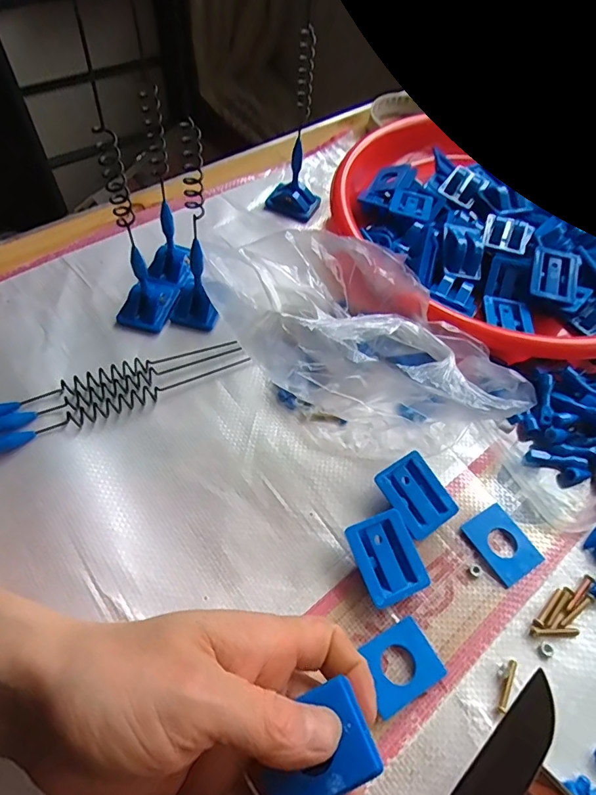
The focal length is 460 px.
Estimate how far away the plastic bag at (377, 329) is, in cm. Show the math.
Edges: (219, 226), (452, 446)
Real span ≈ 21.7 cm
Span in pixels = √((452 − 219)² + (446 − 226)²) = 320 px
Depth = focal length × real span ÷ span in pixels = 460 × 21.7 ÷ 320 = 31.2 cm
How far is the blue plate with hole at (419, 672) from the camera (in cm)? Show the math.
Edges: (378, 711), (445, 668)
Real span ≈ 4.1 cm
Span in pixels = √((445 − 378)² + (711 − 668)²) = 80 px
Depth = focal length × real span ÷ span in pixels = 460 × 4.1 ÷ 80 = 23.6 cm
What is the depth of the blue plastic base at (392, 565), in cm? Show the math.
Edges: (368, 518), (404, 600)
Real span ≈ 5.0 cm
Span in pixels = √((404 − 368)² + (600 − 518)²) = 90 px
Depth = focal length × real span ÷ span in pixels = 460 × 5.0 ÷ 90 = 25.6 cm
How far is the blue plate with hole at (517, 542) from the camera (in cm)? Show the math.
Edges: (477, 514), (526, 575)
Real span ≈ 4.7 cm
Span in pixels = √((526 − 477)² + (575 − 514)²) = 78 px
Depth = focal length × real span ÷ span in pixels = 460 × 4.7 ÷ 78 = 27.7 cm
